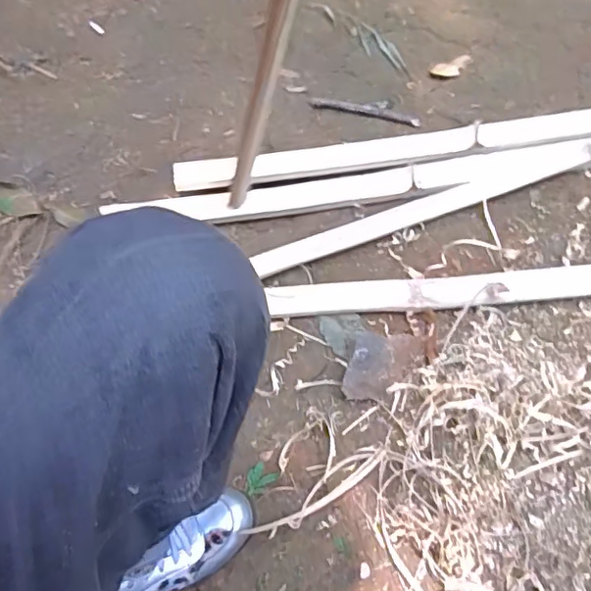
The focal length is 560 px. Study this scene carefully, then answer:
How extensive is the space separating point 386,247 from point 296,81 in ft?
1.044

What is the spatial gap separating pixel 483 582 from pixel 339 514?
0.568 ft

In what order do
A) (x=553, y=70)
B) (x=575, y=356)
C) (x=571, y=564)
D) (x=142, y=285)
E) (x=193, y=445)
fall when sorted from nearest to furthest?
(x=142, y=285) → (x=193, y=445) → (x=571, y=564) → (x=575, y=356) → (x=553, y=70)

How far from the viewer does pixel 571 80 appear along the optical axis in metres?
0.863

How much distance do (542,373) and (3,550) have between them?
54.7 cm

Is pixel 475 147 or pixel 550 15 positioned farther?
pixel 550 15

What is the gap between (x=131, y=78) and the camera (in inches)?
36.91

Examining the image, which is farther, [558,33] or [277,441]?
[558,33]

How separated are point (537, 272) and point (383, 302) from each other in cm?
20.3

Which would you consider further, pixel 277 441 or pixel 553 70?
pixel 553 70

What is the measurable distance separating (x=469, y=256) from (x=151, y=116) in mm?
512

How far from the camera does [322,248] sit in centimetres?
75.2

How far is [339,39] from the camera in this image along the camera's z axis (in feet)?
3.083

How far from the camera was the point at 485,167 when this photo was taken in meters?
0.774

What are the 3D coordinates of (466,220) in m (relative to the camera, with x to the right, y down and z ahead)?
(0.236, -0.101, 0.758)

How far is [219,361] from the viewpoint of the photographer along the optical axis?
0.946 ft

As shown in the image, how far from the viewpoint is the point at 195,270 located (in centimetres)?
28.0

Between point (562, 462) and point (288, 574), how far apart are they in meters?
0.328

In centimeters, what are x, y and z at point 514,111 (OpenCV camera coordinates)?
(32.5, -26.8, 82.3)

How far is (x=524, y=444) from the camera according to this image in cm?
58.8

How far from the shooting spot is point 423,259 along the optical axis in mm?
746

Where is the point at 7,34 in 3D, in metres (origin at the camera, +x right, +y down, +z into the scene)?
(-0.431, -0.391, 1.001)

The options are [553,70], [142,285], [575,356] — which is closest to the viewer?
[142,285]
